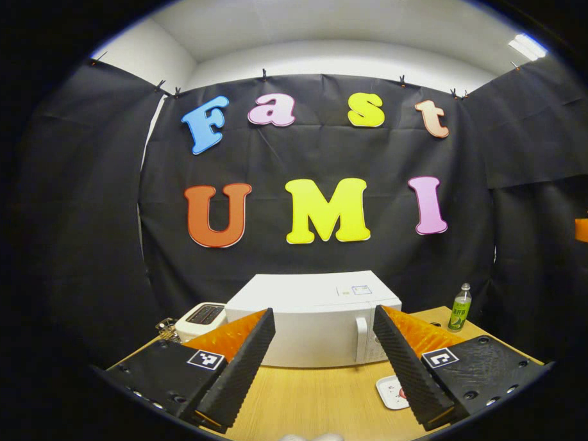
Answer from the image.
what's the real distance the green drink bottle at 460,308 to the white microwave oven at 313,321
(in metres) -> It comes to 0.449 metres.
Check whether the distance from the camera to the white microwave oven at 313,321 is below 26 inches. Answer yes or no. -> yes
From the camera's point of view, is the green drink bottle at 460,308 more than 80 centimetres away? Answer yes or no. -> no
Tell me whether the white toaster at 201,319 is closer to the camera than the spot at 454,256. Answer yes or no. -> yes
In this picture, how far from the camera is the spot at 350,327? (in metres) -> 0.365 metres or so.
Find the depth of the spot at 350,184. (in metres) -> 0.811 metres, roughly.
